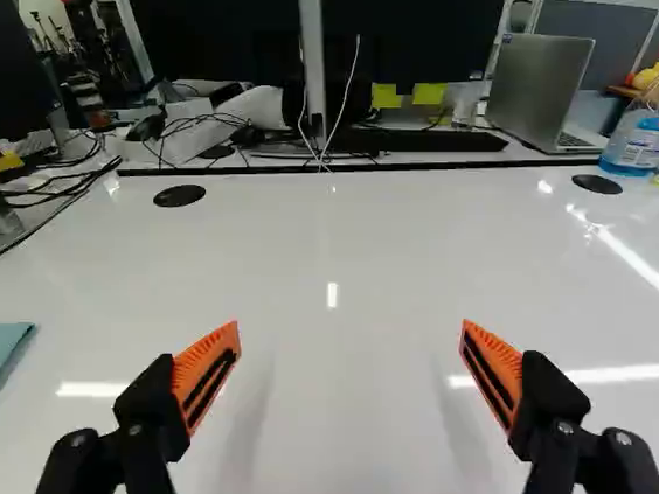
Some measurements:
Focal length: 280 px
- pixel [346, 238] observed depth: 414 millimetres
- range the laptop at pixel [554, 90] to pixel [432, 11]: 322 millimetres
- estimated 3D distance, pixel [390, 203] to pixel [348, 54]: 356 millimetres
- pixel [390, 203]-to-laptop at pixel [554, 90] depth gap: 113 millimetres
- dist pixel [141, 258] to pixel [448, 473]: 417 millimetres
